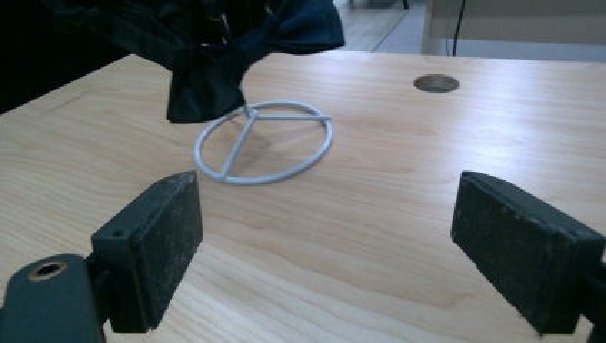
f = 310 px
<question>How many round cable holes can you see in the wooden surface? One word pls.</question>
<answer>One</answer>
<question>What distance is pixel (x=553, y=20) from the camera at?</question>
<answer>111.6 cm</answer>
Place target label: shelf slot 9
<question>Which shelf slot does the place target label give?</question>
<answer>The label gives shelf slot 9.</answer>
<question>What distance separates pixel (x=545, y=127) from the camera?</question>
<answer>27.2 cm</answer>
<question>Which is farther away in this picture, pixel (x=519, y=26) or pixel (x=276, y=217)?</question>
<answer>pixel (x=519, y=26)</answer>
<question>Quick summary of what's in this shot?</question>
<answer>A gripper with two dark jaws is over a light wood surface, facing a white wire stand with dark fabric hanging on it.</answer>
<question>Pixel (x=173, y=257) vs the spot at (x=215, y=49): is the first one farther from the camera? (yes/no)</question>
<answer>no</answer>
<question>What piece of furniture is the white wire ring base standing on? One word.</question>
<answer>Table</answer>
